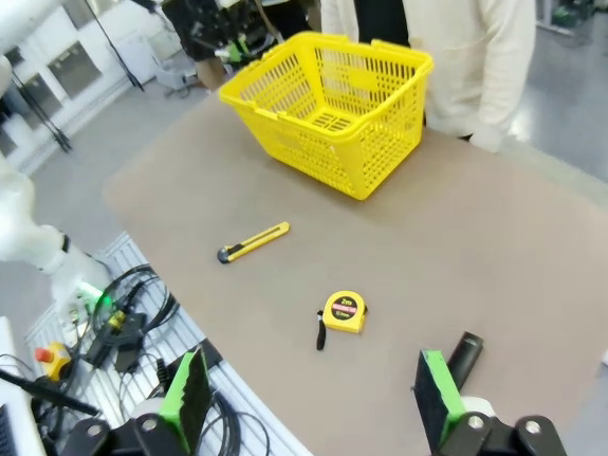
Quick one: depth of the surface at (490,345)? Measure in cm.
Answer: 46.4
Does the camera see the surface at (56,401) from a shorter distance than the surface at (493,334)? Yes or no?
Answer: No
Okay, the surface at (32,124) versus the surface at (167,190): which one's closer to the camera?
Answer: surface at (167,190)
